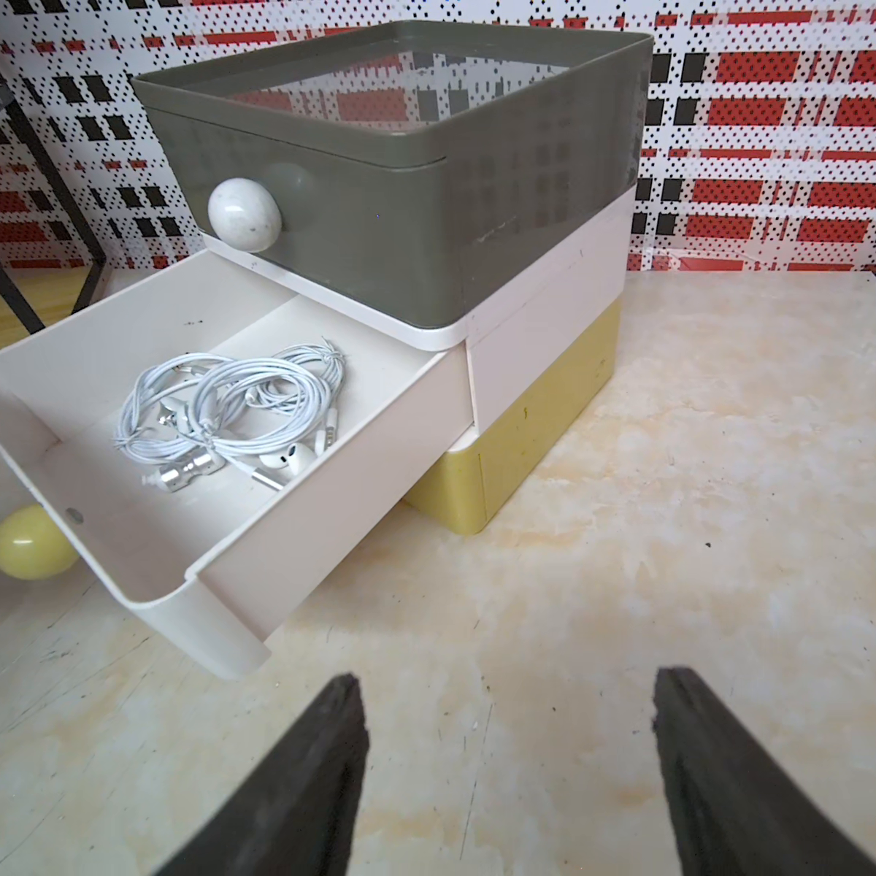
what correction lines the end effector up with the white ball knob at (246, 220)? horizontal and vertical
Shift 0.115 m to the left and 0.069 m up.

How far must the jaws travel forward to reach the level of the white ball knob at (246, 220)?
Still 0.164 m.

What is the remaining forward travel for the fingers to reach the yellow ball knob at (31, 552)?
Roughly 0.090 m ahead of the tips.

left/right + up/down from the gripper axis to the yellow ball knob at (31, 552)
To line the gripper up with the yellow ball knob at (31, 552) in its own frame, it should move 0.190 m to the left and 0.039 m down.

